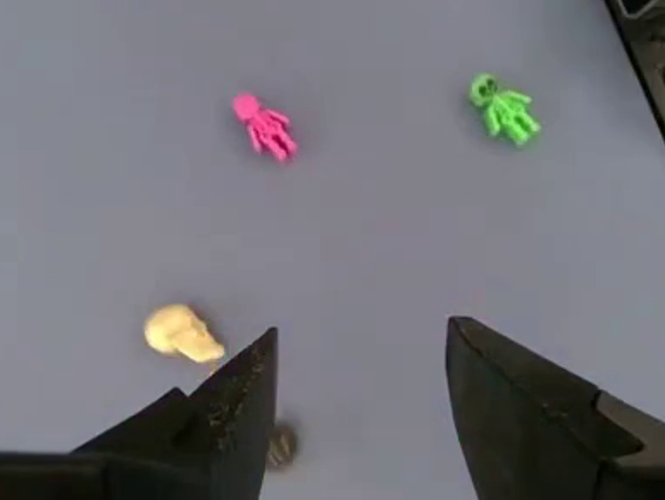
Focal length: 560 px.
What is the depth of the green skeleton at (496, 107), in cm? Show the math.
True span ≈ 3.4 cm
Edges: (470, 92), (538, 132)
Span in the image = √((538 − 470)² + (132 − 92)²) = 79 px
Depth = focal length × true span ÷ span in the image = 560 × 3.4 ÷ 79 = 24.1 cm
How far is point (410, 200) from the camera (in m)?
0.248
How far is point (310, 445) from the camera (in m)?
0.238
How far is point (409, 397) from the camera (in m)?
0.238
